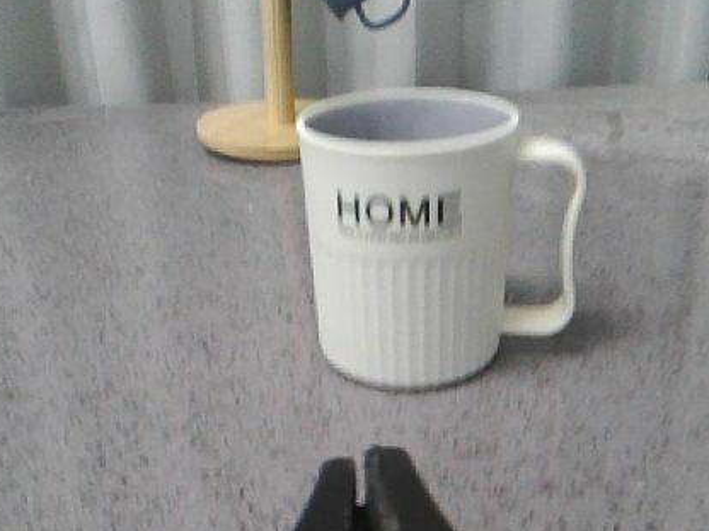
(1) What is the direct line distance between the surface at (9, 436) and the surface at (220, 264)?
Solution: Just about 0.159 m.
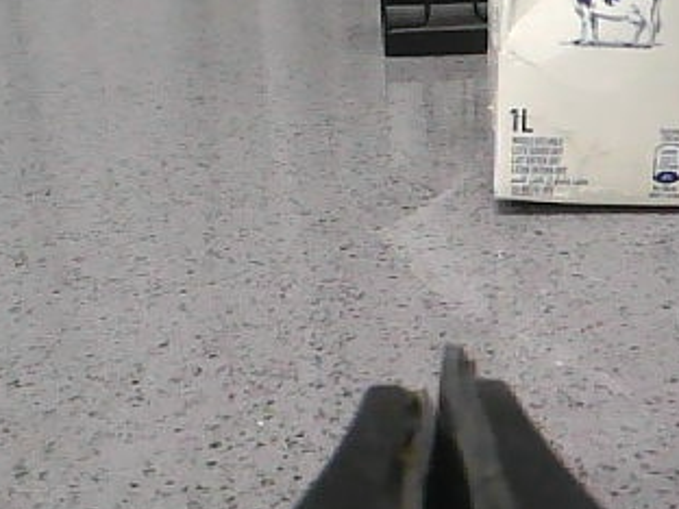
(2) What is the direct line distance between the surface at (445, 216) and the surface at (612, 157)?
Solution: Just about 0.064 m.
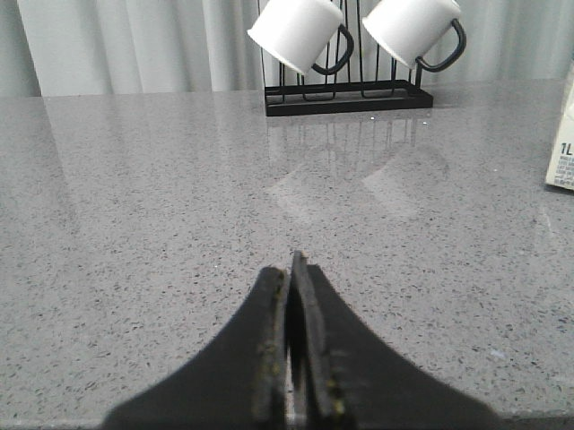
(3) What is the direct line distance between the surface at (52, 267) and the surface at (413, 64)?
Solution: Just about 0.466 m.
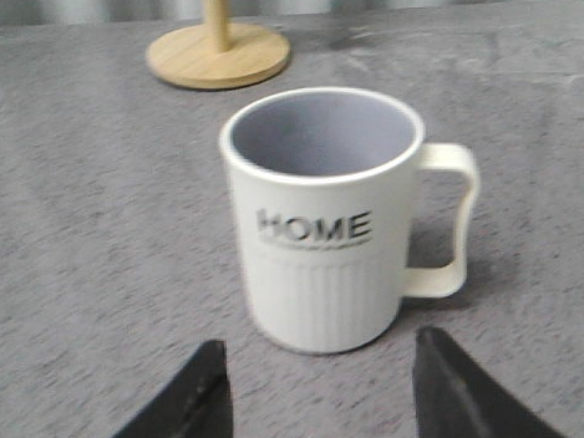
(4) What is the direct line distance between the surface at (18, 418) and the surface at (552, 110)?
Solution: Just about 0.411 m.
